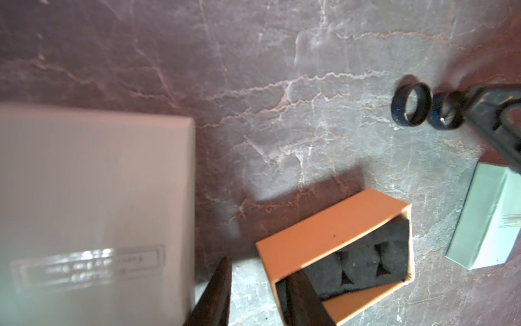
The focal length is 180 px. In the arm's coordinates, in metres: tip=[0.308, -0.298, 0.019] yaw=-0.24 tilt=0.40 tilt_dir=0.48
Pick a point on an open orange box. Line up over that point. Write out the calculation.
Open orange box: at (335, 226)
Where the gripper would land: (258, 265)
Offset right in the picture ≈ 0.037 m
Offset up in the picture ≈ 0.020 m
Picture right, in the arm's axes = (cos(yaw), sin(yaw)) = (cos(-0.24), sin(-0.24)) = (0.971, -0.238)
Picture up, in the arm's axes = (-sin(yaw), cos(yaw)) = (0.238, 0.971)
Move = offset right · picture right + offset up · picture up = 0.037 · (0.971, -0.238) + 0.020 · (0.238, 0.971) = (0.041, 0.011) m
Target = tip + move = (0.308, -0.298) + (0.041, 0.011) = (0.349, -0.287) m
Length of the move = √(0.041² + 0.011²) = 0.042 m
Lined up before the move (within 0.02 m)? 0.042 ≥ 0.02, so no
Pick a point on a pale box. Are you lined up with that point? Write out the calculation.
Pale box: at (96, 212)
Where the gripper would land: (258, 265)
Offset right in the picture ≈ -0.052 m
Offset up in the picture ≈ 0.048 m
Picture right, in the arm's axes = (cos(yaw), sin(yaw)) = (cos(-0.24), sin(-0.24)) = (0.971, -0.238)
Picture up, in the arm's axes = (-sin(yaw), cos(yaw)) = (0.238, 0.971)
Move = offset right · picture right + offset up · picture up = -0.052 · (0.971, -0.238) + 0.048 · (0.238, 0.971) = (-0.039, 0.059) m
Target = tip + move = (0.308, -0.298) + (-0.039, 0.059) = (0.269, -0.239) m
Length of the move = √((-0.039)² + 0.059²) = 0.071 m
Lined up (within 0.02 m)? 0.071 ≥ 0.02, so no
